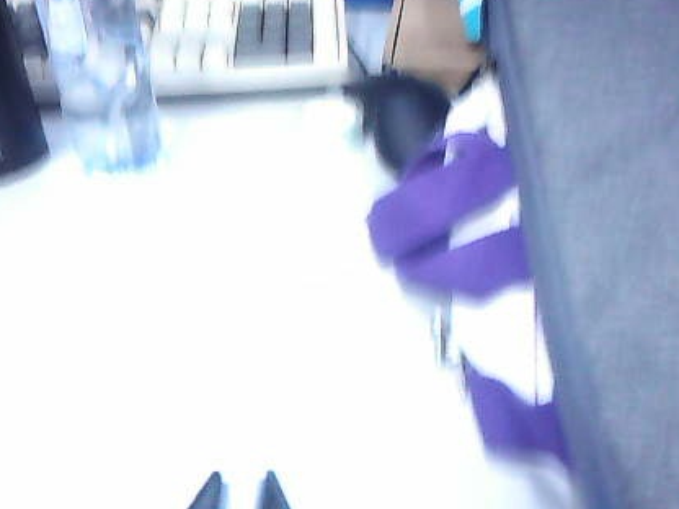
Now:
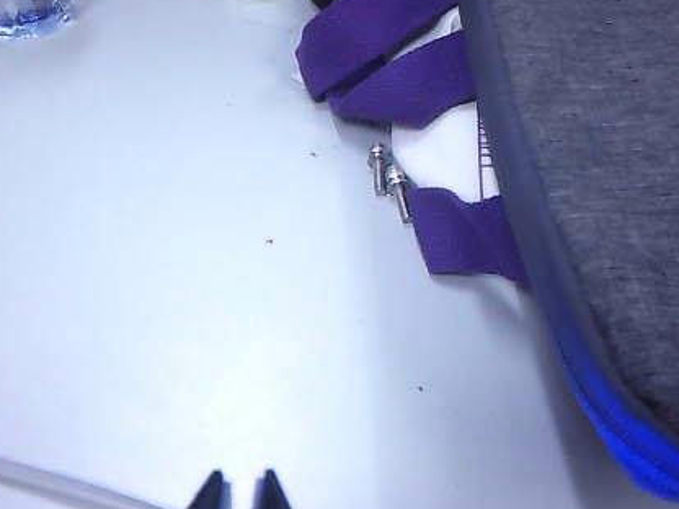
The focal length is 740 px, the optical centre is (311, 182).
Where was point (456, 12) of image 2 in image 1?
[515, 199]
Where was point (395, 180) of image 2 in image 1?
[455, 360]
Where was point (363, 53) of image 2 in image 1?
[427, 232]
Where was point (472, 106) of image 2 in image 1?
[529, 291]
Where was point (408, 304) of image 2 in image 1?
[463, 487]
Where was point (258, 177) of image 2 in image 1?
[326, 341]
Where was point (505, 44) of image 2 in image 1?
[560, 252]
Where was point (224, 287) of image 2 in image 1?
[293, 454]
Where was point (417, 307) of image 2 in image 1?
[471, 491]
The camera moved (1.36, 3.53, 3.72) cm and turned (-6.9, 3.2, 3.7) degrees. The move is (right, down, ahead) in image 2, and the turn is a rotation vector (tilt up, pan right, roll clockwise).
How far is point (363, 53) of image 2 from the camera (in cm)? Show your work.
In image 1: (427, 232)
Lens distortion: small
With the camera's turn undone = (427, 232) rotated by (6.9, -3.2, -3.7) degrees = (385, 137)
Shift in y = 137 − 53 = 84 px
Pixels from centre = 137 − 182 = -45 px
Depth = (focal length × move down − pixels from centre × move ahead) ÷ shift = (740 × 3.53 − (-45) × 3.72) ÷ 84 = (2612.2 − (-167.4)) ÷ 84 = 2779.6 ÷ 84 = 33.1 cm
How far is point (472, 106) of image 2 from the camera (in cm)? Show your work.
In image 1: (529, 291)
Lens distortion: small
With the camera's turn undone = (529, 291) rotated by (6.9, -3.2, -3.7) degrees = (487, 188)
Shift in y = 188 − 106 = 82 px
Pixels from centre = 188 − 182 = 6 px
Depth = (focal length × move down − pixels from centre × move ahead) ÷ shift = (740 × 3.53 − 6 × 3.72) ÷ 82 = (2612.2 − 22.32) ÷ 82 = 2589.88 ÷ 82 = 31.6 cm
